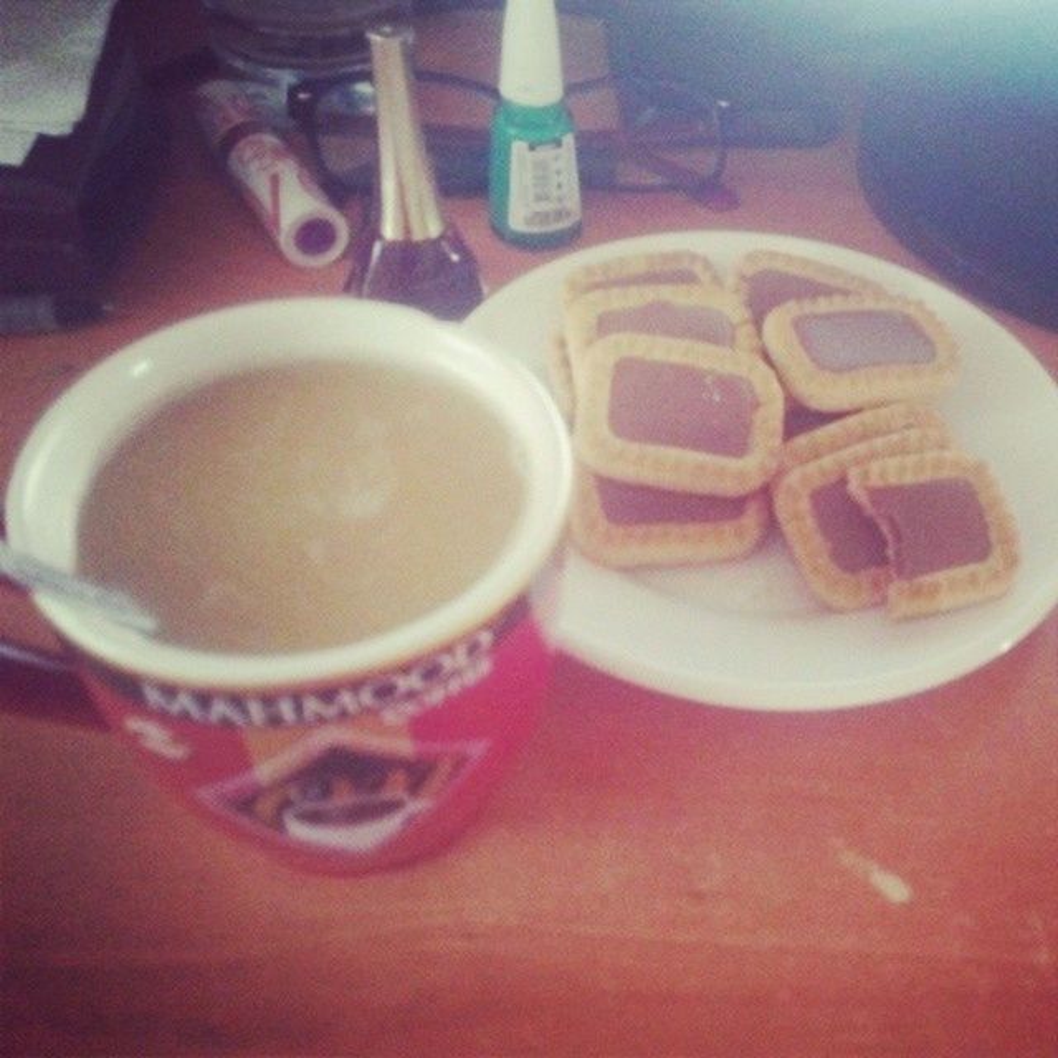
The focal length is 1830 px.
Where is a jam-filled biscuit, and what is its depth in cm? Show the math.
Pixel: (676, 414)
Endpoints: (576, 392), (781, 437)
Size in the image = √((781 - 576)² + (437 - 392)²) = 210 px
Physical size ≈ 5.1 cm
Distance from the camera = focal length · physical size / size in the image = 1830 · 5.1 / 210 = 44.4 cm
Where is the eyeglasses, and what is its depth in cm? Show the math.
Pixel: (462, 134)
Endpoints: (290, 114), (726, 144)
Size in the image = √((726 - 290)² + (144 - 114)²) = 437 px
Physical size ≈ 13.8 cm
Distance from the camera = focal length · physical size / size in the image = 1830 · 13.8 / 437 = 57.8 cm
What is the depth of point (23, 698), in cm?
33.9
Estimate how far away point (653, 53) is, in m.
0.60
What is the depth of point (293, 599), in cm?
33.2
